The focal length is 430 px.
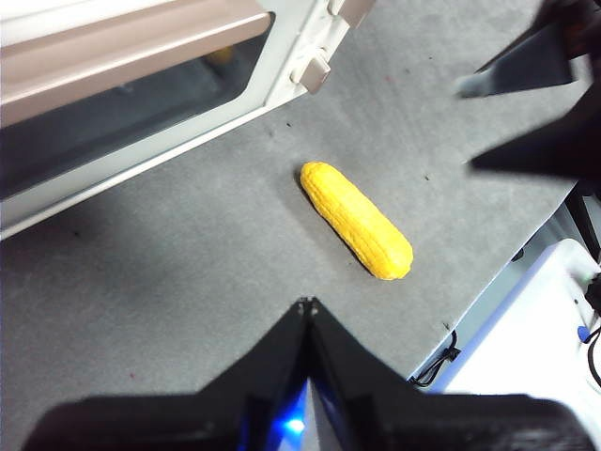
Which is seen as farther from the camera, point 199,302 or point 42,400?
point 199,302

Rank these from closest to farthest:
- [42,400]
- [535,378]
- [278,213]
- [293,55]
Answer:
[42,400] < [293,55] < [278,213] < [535,378]

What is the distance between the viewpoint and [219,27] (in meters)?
0.18

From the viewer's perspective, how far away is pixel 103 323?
30.0 centimetres

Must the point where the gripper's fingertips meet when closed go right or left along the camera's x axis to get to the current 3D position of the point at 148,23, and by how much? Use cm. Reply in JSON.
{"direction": "left", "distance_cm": 6.5}

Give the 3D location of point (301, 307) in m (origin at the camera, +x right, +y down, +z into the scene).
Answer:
(-0.002, 0.023, 0.121)

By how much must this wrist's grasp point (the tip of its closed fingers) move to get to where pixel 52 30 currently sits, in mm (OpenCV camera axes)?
(-95, -101, 33)

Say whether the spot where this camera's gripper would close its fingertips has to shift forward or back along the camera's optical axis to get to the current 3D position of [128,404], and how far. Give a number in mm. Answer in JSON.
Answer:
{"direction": "back", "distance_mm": 67}

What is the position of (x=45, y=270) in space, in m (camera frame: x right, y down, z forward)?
(-0.182, 0.031, 0.298)

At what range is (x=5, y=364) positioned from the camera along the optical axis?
0.886 ft

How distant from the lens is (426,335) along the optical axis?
0.40 m

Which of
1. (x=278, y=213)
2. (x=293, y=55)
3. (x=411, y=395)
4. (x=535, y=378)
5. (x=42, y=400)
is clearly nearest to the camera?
(x=411, y=395)

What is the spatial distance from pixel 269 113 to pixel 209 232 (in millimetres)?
143

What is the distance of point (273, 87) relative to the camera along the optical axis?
0.35m

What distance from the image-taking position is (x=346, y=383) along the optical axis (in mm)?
81

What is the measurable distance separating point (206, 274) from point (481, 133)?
15.30 inches

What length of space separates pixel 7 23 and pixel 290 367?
150 mm

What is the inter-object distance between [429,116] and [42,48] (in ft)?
1.44

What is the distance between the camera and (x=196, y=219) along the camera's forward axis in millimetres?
354

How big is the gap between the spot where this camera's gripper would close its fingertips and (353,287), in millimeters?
269

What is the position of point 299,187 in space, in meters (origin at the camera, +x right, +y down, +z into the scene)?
(-0.008, -0.037, 0.405)

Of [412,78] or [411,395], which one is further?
[412,78]

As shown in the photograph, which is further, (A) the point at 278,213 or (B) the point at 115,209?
(A) the point at 278,213

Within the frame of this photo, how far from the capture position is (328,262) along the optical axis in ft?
1.27

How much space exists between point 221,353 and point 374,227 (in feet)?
0.54

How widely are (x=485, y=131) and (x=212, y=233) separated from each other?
14.82 inches

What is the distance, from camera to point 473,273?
447mm
